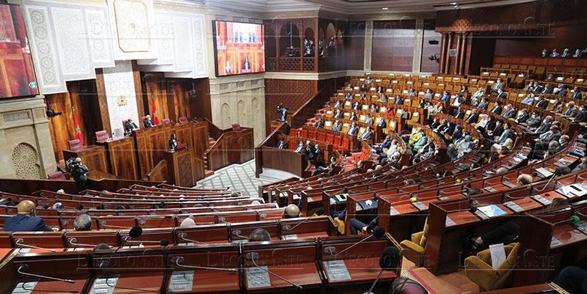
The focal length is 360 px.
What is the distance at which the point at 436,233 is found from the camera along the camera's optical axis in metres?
3.55

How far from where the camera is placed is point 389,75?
603 inches

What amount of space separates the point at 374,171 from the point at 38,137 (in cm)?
783

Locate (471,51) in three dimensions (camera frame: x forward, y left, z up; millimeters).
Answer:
(13609, -6794, 3642)

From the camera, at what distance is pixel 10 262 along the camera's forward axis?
8.27 ft

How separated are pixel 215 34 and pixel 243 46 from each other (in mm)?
1406

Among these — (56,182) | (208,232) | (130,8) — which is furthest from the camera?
(130,8)

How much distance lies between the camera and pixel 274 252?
9.37 ft

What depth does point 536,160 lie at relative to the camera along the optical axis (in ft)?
20.7

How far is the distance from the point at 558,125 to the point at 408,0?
287 inches

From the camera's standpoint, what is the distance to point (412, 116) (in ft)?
36.1

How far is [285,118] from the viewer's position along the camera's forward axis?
1443 centimetres

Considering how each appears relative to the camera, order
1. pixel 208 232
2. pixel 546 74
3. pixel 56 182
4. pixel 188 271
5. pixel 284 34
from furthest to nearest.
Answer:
pixel 284 34, pixel 546 74, pixel 56 182, pixel 208 232, pixel 188 271

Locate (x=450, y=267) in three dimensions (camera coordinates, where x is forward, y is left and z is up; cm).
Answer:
(370, -163, -126)

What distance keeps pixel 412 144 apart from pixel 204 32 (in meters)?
8.07

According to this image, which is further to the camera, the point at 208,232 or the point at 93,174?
the point at 93,174

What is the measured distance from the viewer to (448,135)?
372 inches

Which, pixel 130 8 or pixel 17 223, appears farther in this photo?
pixel 130 8

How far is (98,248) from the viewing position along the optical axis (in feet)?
9.42

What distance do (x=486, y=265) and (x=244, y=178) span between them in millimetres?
9112

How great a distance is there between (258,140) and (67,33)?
8371 millimetres

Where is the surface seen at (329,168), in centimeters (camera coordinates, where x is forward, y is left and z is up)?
(939, -96, -56)

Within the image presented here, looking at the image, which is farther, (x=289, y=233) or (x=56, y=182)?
(x=56, y=182)
